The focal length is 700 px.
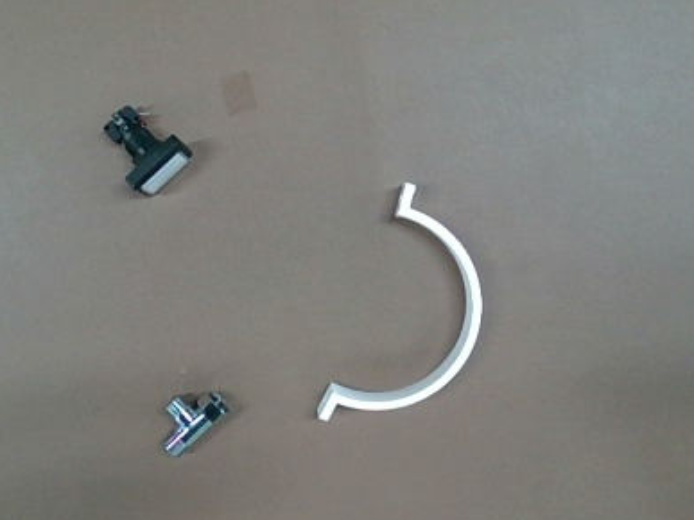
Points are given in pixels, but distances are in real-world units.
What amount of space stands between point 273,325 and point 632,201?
0.974ft

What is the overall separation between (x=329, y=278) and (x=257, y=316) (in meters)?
0.06

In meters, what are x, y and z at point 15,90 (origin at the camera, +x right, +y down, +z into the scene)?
(-0.260, -0.133, 0.533)

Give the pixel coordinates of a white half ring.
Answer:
(474, 309)

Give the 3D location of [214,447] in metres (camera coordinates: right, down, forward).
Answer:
(-0.109, 0.153, 0.553)

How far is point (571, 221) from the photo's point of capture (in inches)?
22.12

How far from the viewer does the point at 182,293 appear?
1.792 ft

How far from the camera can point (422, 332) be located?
55.8cm

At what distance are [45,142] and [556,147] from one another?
0.40 meters

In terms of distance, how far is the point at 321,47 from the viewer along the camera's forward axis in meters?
0.55

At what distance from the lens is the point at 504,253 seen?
560 mm

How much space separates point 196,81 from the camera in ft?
1.77

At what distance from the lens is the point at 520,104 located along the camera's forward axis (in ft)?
1.82

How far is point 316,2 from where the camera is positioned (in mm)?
544

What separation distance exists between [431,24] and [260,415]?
0.33 metres
